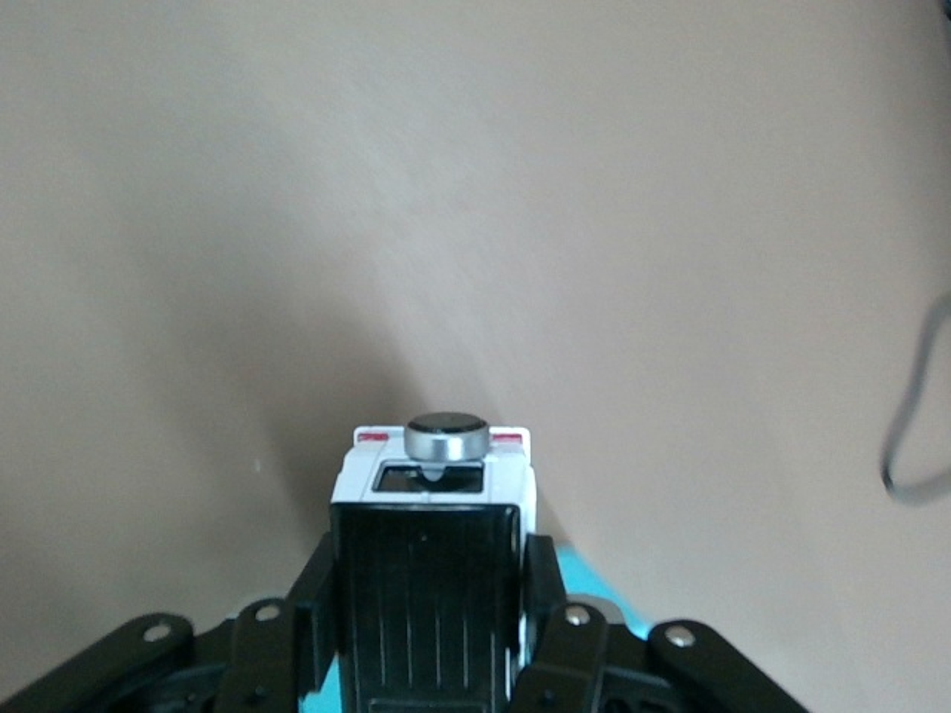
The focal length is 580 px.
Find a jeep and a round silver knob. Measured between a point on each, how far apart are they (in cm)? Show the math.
Jeep: pixel (428, 574), depth ≈ 13.6 cm
Round silver knob: pixel (448, 435), depth ≈ 15.1 cm
Offset in the image plane ≈ 3.1 cm
Depth offset = 15.1 - 13.6 = 1.5 cm
Total distance = sqrt(offset in the image plane^2 + depth offset^2) = sqrt(3.1^2 + 1.5^2) = 3.4 cm
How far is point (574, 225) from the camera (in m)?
0.311
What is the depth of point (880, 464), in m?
0.373
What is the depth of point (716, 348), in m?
0.338
